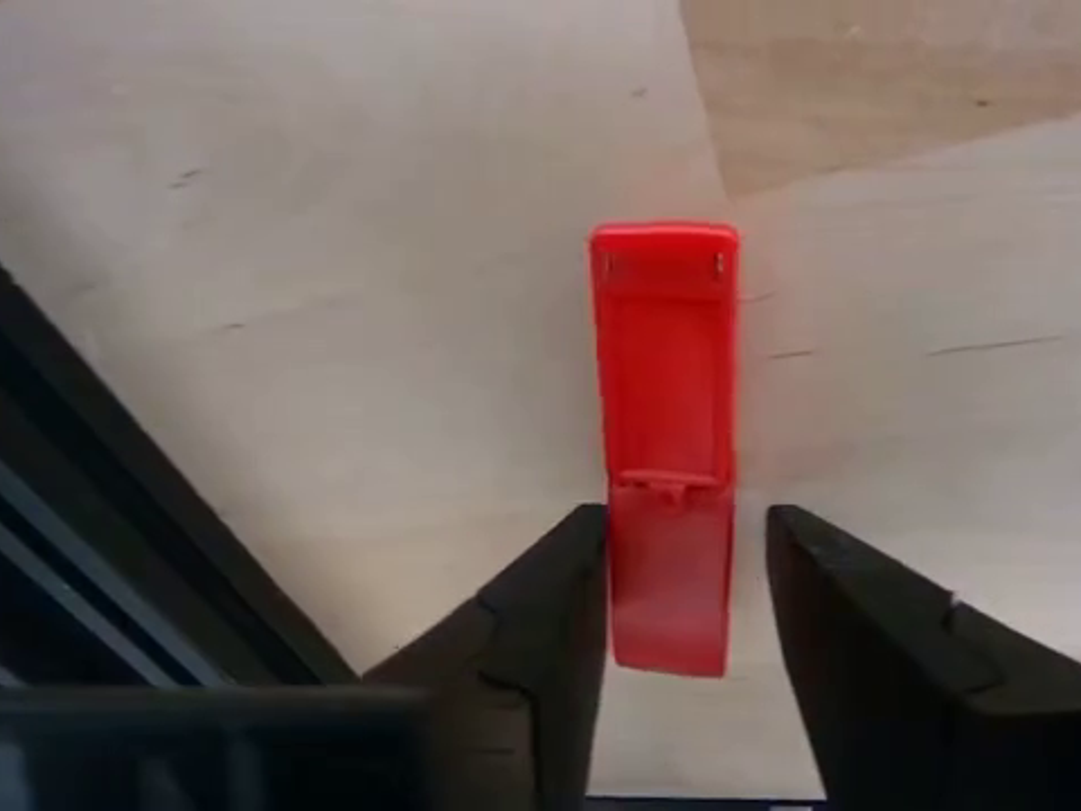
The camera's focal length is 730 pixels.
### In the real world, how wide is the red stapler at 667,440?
about 0.017 m

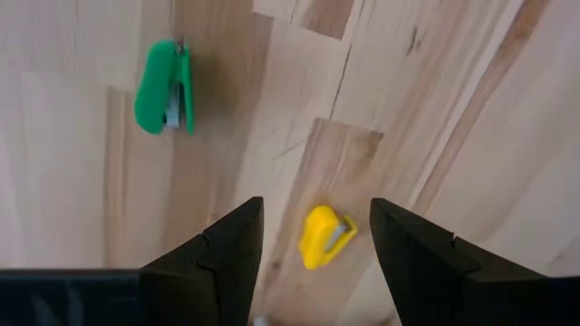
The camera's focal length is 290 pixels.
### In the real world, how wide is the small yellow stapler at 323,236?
about 0.037 m

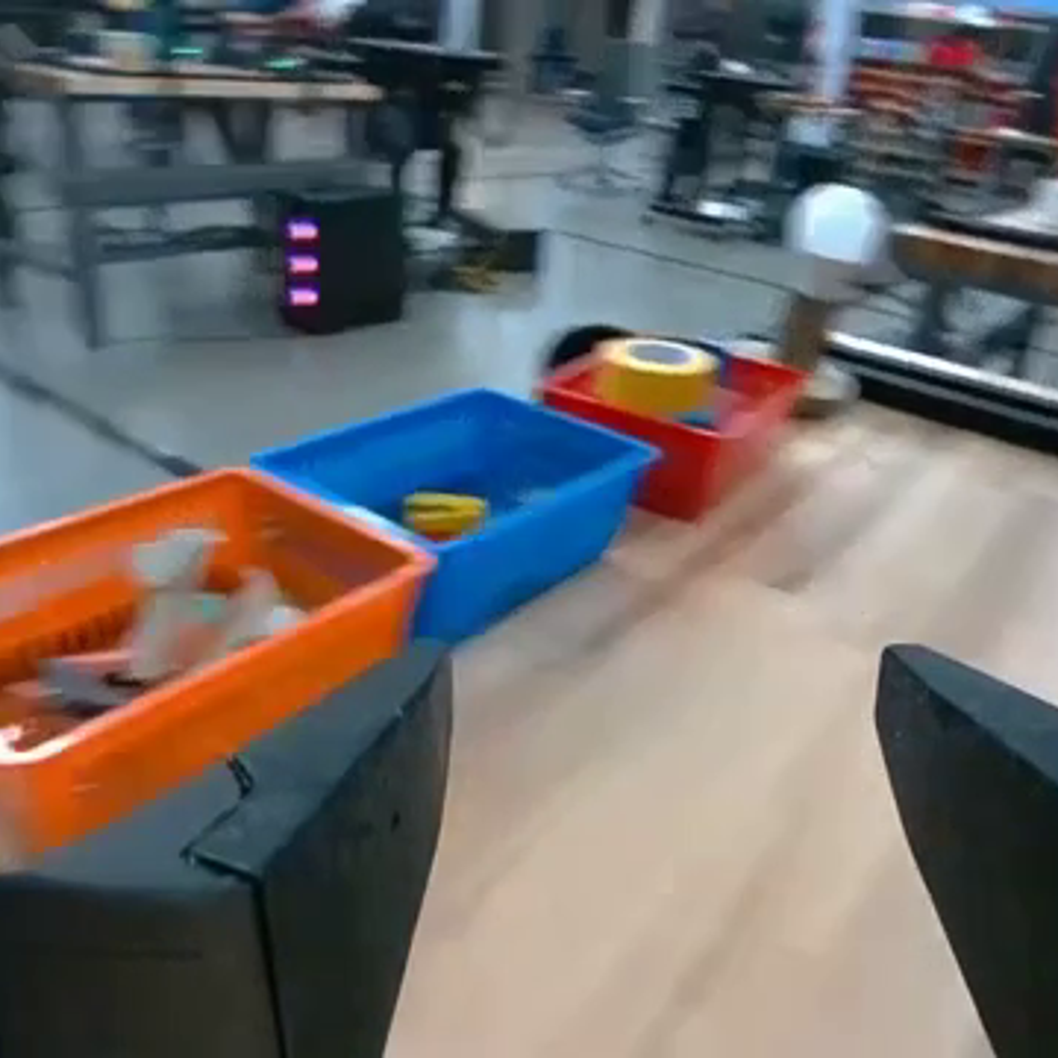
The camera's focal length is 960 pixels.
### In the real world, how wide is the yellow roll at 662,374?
about 0.066 m

